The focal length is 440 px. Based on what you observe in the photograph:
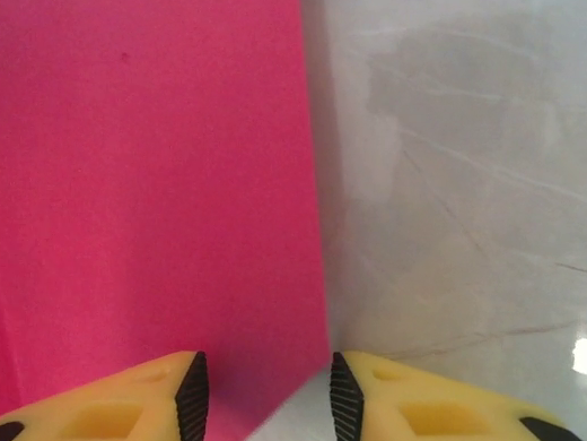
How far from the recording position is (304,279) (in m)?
0.09

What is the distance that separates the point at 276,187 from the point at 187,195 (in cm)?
2.0

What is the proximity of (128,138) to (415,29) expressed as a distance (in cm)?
6.2

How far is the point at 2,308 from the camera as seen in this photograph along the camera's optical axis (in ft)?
0.39

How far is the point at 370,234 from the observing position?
0.283 ft

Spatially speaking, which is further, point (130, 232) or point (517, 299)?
point (130, 232)

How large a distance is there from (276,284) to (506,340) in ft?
0.15

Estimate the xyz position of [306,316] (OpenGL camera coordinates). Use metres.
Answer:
(0.003, -0.020, -0.094)

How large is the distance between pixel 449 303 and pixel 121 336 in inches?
3.06

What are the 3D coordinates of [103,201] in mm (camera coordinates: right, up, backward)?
(-45, 4, -102)

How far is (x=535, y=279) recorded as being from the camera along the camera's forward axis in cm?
8.0

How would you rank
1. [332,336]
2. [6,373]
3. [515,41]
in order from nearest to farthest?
[515,41]
[332,336]
[6,373]

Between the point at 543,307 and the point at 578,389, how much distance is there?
0.02 meters

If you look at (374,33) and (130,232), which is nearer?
(374,33)

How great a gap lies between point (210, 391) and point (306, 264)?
43mm

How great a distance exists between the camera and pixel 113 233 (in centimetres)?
10.3

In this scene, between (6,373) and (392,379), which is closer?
(392,379)

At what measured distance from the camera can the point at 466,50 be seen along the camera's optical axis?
0.07 m

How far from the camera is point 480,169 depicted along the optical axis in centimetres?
7.8

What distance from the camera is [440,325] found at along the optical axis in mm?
87

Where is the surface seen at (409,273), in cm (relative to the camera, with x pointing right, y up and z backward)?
(2.2, -1.0, -8.6)

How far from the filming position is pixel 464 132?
0.08 meters

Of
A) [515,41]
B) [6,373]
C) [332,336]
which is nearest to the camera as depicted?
[515,41]
